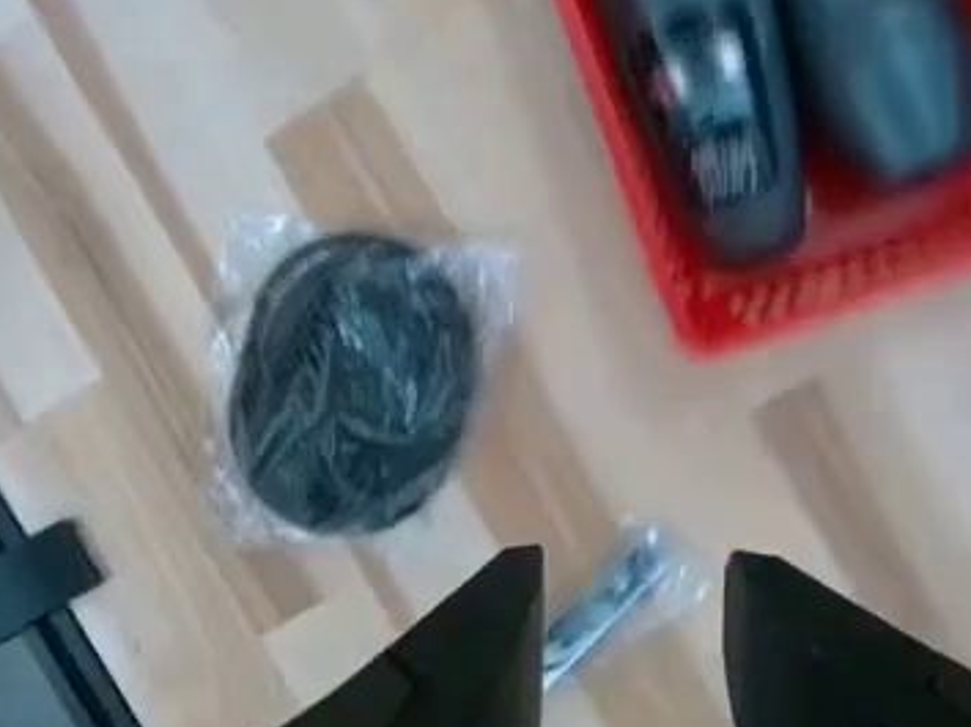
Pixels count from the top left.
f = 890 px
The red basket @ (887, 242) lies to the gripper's right.
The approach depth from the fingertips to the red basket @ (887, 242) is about 15.1cm.
